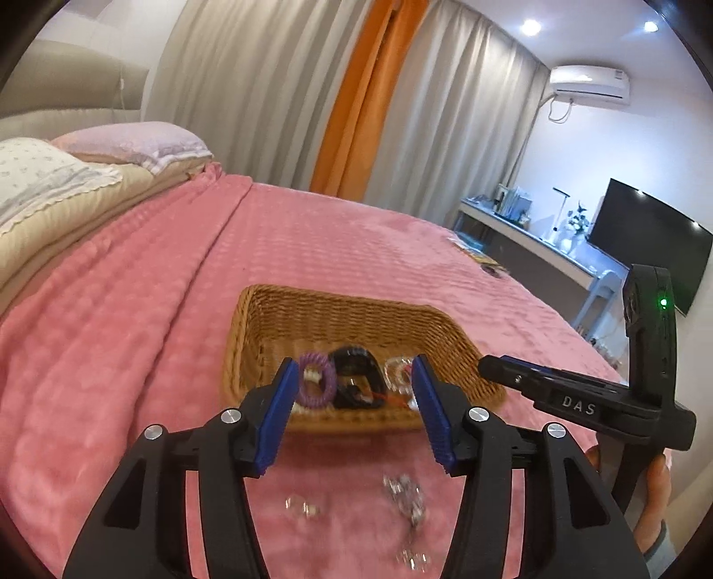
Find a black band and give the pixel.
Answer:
(357,361)

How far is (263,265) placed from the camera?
486 mm

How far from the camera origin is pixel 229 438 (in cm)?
6.7

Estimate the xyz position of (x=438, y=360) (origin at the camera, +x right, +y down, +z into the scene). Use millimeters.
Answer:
(115, 91, 362)

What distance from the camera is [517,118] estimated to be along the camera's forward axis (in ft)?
6.022

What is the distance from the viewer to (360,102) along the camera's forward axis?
1572 millimetres

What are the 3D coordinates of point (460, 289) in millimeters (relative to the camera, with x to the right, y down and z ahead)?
(266, -13, 668)

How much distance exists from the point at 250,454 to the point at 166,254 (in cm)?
45.2

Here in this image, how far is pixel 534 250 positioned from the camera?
1431 mm

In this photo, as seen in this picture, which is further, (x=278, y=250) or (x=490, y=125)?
(x=490, y=125)

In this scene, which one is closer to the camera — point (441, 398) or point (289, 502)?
point (441, 398)

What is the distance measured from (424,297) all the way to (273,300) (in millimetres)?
339

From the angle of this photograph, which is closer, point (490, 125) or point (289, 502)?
point (289, 502)

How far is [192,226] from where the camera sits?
1.701ft

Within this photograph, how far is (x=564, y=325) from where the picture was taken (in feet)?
2.384

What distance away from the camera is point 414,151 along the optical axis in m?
1.891

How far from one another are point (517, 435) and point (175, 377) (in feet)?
0.919

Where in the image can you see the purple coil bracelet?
[317,377]

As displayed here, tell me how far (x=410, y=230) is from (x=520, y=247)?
1.187 metres
